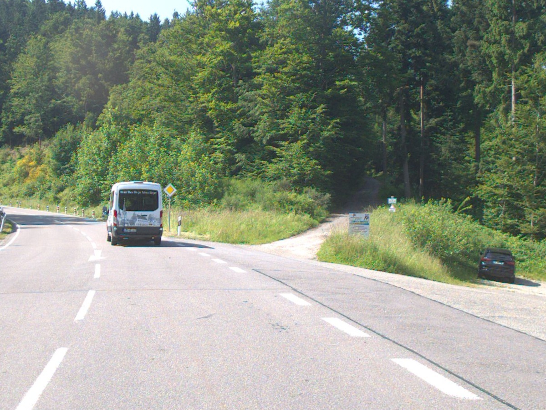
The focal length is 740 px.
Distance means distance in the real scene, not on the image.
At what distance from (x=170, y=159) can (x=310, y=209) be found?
17456 mm

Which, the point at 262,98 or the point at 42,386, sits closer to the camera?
the point at 42,386

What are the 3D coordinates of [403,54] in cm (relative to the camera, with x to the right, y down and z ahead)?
(1243, -1377, 7183)

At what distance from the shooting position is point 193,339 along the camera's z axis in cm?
865

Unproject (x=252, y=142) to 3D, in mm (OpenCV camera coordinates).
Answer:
(-1952, -5588, 68629)

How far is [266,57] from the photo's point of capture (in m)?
64.5

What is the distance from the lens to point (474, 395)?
20.8ft

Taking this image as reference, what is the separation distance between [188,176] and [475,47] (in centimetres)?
2510

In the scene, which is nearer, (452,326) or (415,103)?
(452,326)

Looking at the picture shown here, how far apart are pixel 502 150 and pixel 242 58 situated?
27.4 metres

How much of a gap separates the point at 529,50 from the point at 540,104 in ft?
15.9

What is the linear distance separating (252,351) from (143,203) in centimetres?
2075

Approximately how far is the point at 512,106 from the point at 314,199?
623 inches

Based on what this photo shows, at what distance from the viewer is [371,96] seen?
2546 inches

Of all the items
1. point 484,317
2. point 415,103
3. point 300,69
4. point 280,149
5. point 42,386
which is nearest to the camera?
point 42,386

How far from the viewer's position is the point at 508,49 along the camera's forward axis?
54.2 m

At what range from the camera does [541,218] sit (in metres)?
50.4

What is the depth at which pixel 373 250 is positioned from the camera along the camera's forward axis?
29.0 metres

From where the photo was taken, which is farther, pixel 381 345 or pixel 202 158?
pixel 202 158

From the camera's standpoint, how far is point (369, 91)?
64065 millimetres

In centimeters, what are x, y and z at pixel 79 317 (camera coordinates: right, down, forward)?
(-275, 152, 1031)

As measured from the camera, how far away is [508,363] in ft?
25.6

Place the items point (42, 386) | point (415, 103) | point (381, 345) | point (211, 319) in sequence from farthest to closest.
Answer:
point (415, 103) → point (211, 319) → point (381, 345) → point (42, 386)
